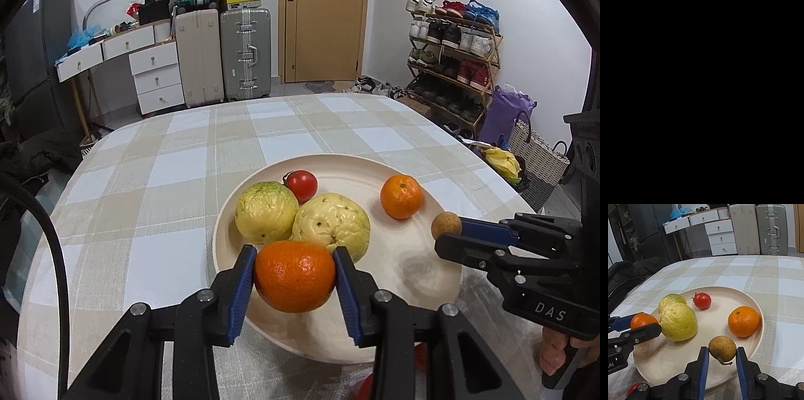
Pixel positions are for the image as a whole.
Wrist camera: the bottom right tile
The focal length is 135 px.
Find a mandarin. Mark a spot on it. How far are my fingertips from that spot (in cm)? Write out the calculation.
Where the fingertips would meet: at (722, 355), depth: about 12.9 cm
Mandarin: at (743, 321), depth: about 16.7 cm
Ahead = object depth - fingertip depth = 16.7 - 12.9 = 3.8 cm
Right of the fingertips: about 2.7 cm
Down from the fingertips: about -3.3 cm
Straight-line distance = sqrt(ahead^2 + right^2 + down^2) = sqrt(3.8^2 + 2.7^2 + (-3.3)^2) = 5.7 cm
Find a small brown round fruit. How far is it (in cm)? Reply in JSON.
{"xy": [722, 348], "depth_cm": 11.8}
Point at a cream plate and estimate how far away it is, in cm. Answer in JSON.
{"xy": [663, 362], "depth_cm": 17.7}
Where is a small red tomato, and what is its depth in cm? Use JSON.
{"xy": [702, 300], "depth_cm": 23.5}
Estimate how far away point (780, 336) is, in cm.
18.1
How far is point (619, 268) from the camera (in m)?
0.625
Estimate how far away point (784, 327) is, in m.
0.192
